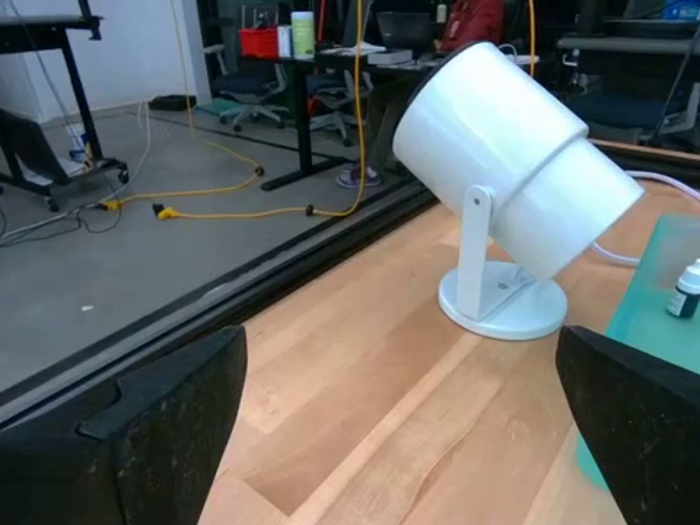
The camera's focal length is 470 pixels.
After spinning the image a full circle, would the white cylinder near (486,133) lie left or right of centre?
right
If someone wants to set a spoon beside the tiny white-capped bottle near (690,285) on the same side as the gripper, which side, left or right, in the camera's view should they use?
left
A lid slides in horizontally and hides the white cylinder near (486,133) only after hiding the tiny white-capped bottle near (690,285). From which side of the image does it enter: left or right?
right
